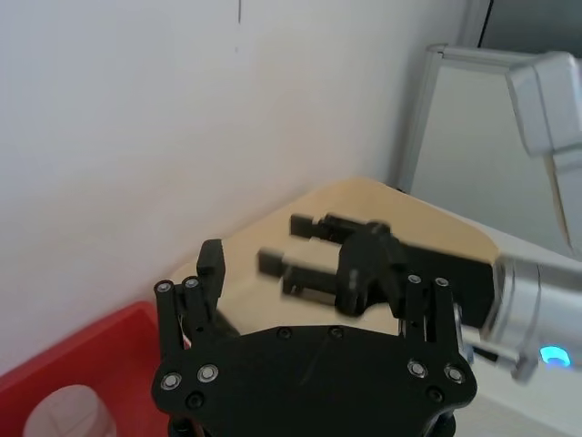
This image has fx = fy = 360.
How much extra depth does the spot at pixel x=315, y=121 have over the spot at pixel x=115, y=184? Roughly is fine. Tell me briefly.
I'd say 7 inches.
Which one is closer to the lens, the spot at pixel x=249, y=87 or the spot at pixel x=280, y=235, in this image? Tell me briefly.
Should be the spot at pixel x=249, y=87.
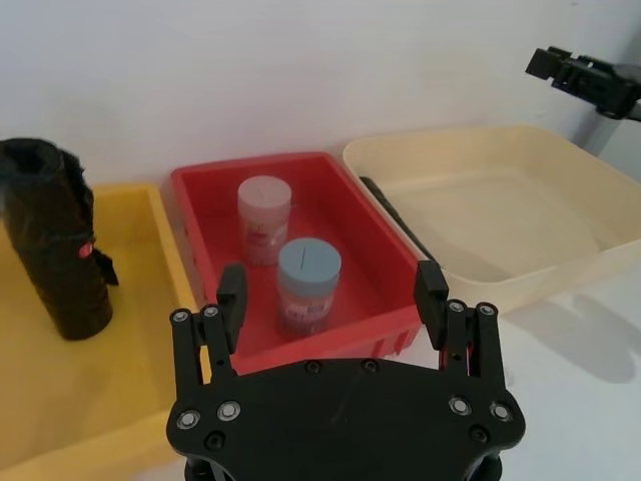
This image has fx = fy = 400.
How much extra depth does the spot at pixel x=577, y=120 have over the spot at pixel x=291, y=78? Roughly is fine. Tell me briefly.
I'd say 11 inches.
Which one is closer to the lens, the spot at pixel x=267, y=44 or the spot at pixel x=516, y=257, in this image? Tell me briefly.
Should be the spot at pixel x=267, y=44.
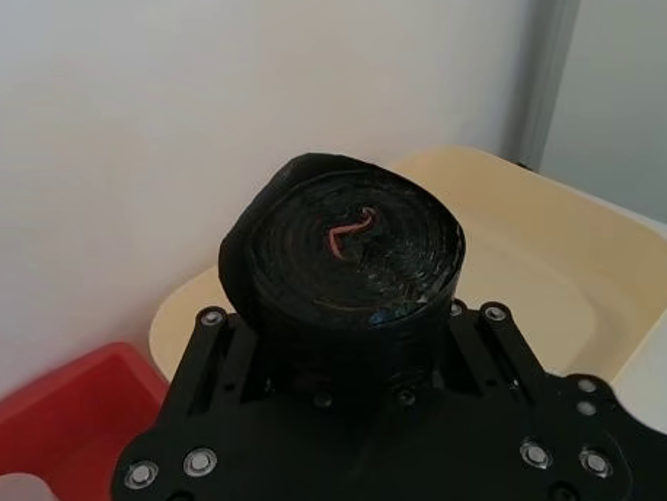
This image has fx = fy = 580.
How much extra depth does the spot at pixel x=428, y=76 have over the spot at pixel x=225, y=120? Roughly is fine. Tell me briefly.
I'd say 6 inches.
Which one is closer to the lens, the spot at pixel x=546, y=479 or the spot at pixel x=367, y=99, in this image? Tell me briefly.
Should be the spot at pixel x=546, y=479.
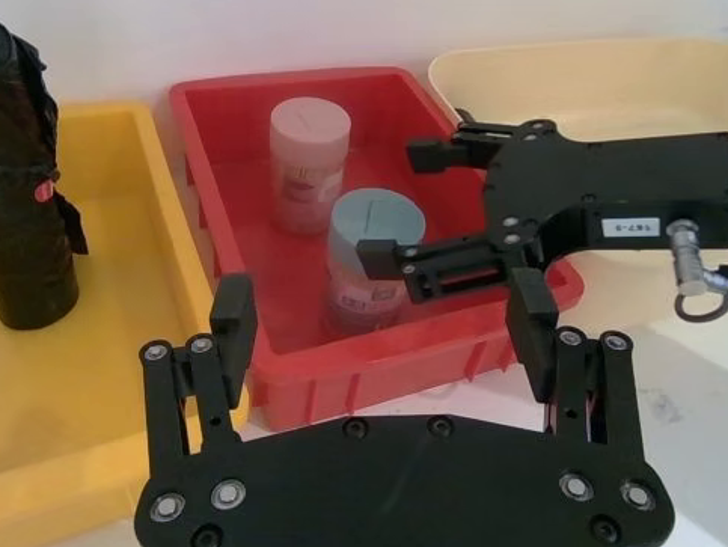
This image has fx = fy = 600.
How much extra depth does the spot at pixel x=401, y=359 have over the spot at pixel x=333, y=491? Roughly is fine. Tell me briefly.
I'd say 7 inches.
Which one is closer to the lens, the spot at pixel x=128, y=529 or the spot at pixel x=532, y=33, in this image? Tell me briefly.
Should be the spot at pixel x=128, y=529.
